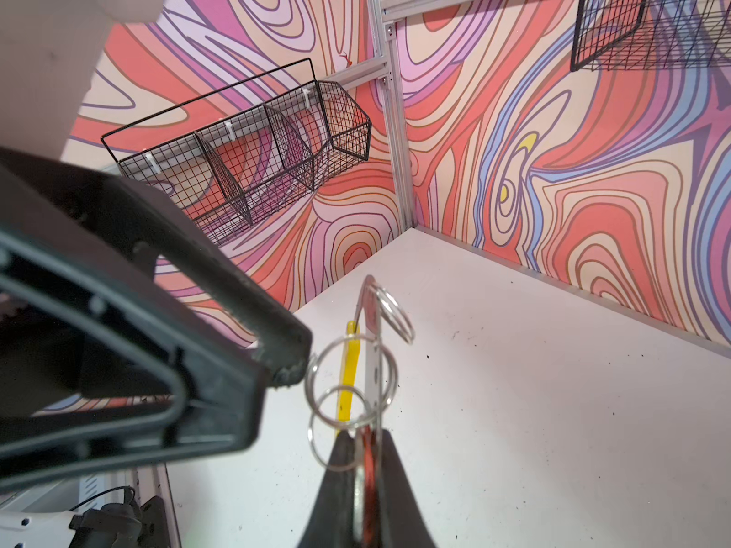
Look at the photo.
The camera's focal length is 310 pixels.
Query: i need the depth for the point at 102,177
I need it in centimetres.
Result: About 9.1 centimetres
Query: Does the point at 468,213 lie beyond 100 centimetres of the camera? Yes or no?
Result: No
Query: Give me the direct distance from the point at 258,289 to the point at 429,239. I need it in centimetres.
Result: About 75.0 centimetres
